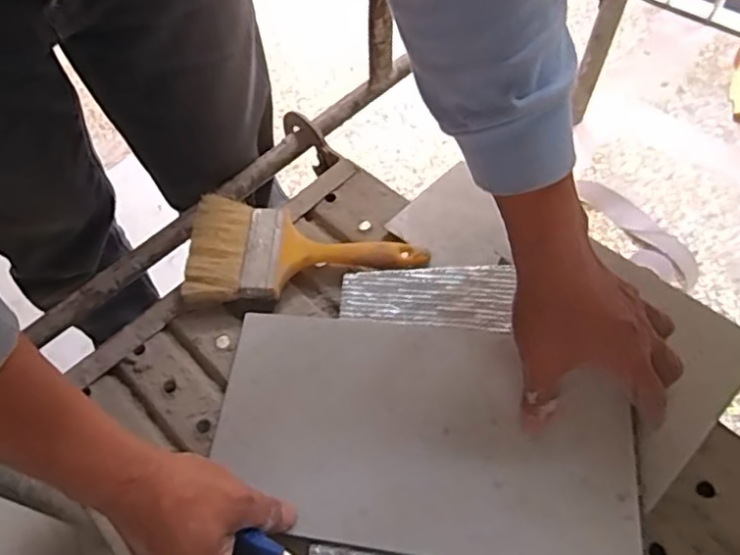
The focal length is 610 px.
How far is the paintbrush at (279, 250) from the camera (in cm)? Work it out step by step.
Edge pixels: (193, 222), (428, 263)
Physical span parallel to the image plane ~ 22.0 cm
Span in pixels = sqrt((428 - 193)**2 + (263 - 222)**2) = 239 px
Depth = focal length * physical span / span in pixels = 610 * 22.0 / 239 = 56.2 cm
